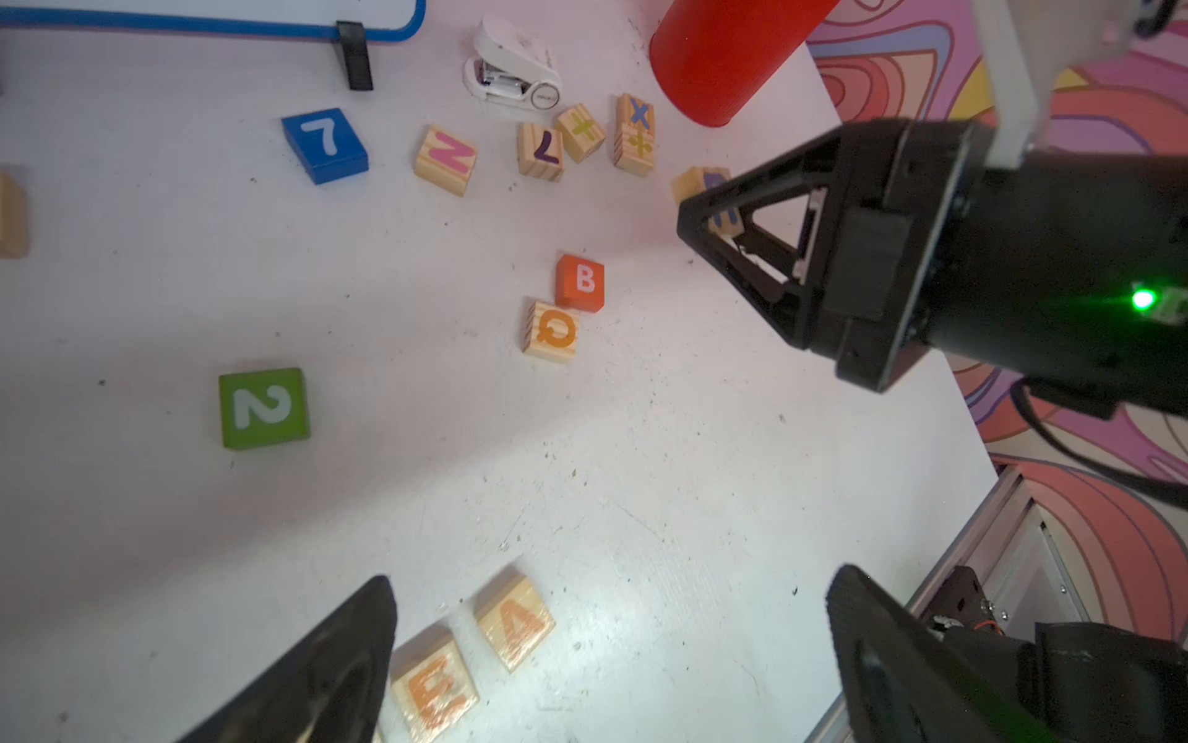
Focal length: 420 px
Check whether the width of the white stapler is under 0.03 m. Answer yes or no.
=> No
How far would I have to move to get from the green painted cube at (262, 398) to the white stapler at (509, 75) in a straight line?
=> Around 0.242 m, point to point.
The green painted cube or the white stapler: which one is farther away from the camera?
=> That would be the white stapler.
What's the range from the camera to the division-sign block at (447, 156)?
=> Depth: 0.253 m.
